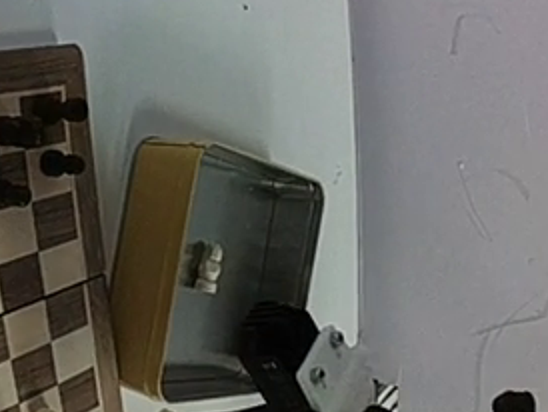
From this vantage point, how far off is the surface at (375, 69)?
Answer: Roughly 769mm.
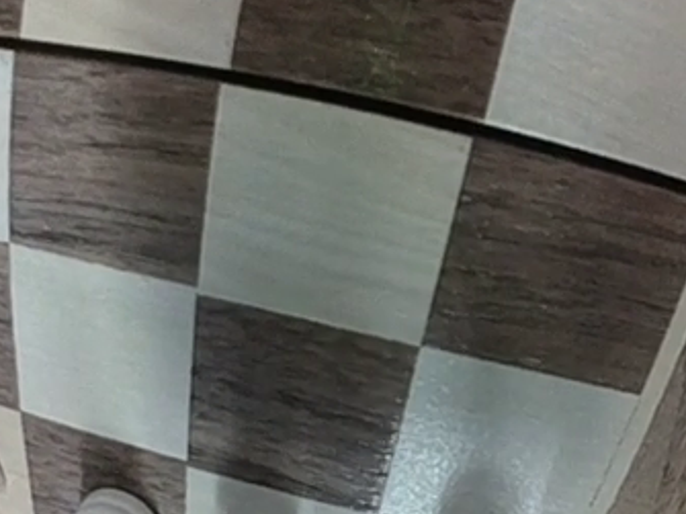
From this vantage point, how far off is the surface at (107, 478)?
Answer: Roughly 110mm.
